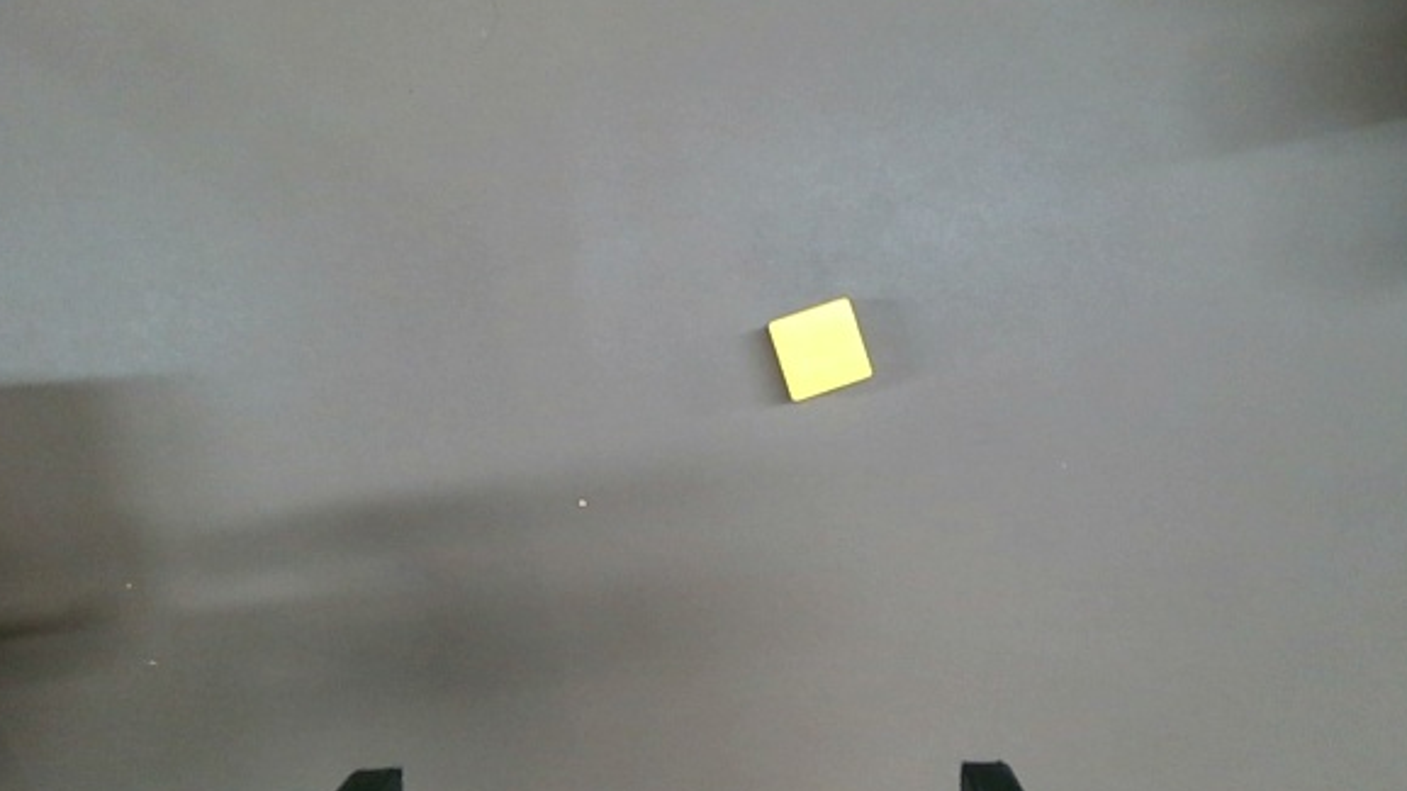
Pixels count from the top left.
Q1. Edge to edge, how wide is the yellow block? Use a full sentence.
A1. Measured across, the yellow block comes to 0.052 m.

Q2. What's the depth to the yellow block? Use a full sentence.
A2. The distance between the camera and the yellow block comes out to 0.552 m.

